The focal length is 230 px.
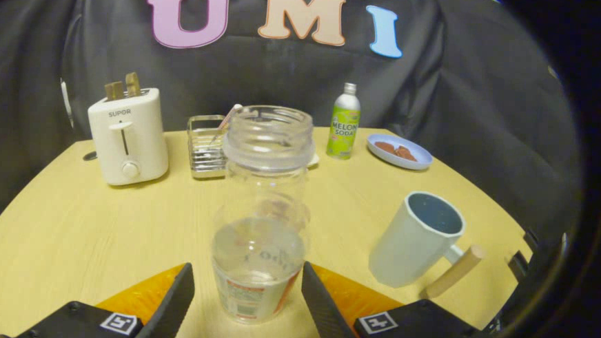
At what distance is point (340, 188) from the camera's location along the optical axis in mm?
407

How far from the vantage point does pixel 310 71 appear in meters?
0.746

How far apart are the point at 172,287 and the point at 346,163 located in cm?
47.3

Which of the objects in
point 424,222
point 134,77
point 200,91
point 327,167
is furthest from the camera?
point 200,91

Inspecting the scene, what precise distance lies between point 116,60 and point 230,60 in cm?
39.2

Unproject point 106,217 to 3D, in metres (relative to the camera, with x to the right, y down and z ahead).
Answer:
(-0.273, 0.077, 0.228)

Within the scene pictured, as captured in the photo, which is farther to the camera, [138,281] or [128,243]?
[128,243]

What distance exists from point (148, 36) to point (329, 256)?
0.827 meters

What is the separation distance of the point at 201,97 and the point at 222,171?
1.463 ft

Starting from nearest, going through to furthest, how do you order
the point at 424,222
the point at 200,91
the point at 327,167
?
the point at 424,222
the point at 327,167
the point at 200,91

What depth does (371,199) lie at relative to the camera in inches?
15.08

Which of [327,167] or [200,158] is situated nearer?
[200,158]

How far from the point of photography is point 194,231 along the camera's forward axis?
0.249m

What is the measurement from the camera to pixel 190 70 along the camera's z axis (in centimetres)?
60.1

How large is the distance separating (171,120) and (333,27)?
71.7 cm

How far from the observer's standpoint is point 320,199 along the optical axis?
0.365 metres

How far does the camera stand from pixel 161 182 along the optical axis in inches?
13.11

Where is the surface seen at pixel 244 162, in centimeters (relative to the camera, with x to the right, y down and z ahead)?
(-2.2, -0.3, 8.9)

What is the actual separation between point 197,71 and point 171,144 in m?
0.332

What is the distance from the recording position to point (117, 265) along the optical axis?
0.542ft

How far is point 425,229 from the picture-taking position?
17.8 cm

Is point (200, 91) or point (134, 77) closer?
point (134, 77)

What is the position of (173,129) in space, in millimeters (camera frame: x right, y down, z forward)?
(-422, -160, 667)
